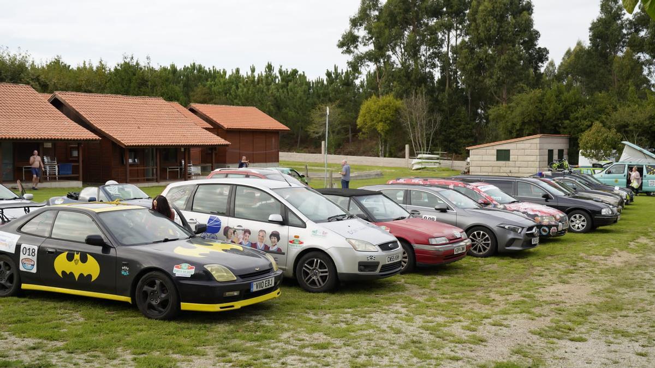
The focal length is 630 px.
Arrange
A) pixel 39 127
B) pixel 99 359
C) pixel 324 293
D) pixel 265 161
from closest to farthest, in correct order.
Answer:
pixel 99 359 < pixel 324 293 < pixel 39 127 < pixel 265 161

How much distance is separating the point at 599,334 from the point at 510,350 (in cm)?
150

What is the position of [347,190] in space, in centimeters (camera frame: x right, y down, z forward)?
(40, 13, 1232)

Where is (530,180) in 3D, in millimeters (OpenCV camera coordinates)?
(5928, -96, 18281)

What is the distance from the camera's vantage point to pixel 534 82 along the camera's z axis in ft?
211

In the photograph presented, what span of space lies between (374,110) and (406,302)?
60529 mm

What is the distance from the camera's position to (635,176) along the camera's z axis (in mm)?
32531

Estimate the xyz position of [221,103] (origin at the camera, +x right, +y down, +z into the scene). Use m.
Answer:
(-13.21, -10.10, 78.19)

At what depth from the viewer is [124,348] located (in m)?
6.36

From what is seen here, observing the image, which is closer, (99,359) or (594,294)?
(99,359)

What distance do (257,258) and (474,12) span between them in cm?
5903

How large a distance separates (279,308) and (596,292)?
5.22 m

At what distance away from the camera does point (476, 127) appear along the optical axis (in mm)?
69812

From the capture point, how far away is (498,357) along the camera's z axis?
6.38 meters

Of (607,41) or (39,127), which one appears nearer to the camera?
(39,127)

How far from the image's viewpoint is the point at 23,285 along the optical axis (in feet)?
27.3

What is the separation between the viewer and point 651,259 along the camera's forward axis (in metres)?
13.5

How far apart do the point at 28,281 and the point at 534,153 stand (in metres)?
41.0

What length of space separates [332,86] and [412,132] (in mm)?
15393

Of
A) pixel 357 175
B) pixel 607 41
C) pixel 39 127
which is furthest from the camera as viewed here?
pixel 607 41

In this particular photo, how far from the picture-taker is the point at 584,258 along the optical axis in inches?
531

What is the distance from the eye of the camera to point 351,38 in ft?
237

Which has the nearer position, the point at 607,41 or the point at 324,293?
the point at 324,293
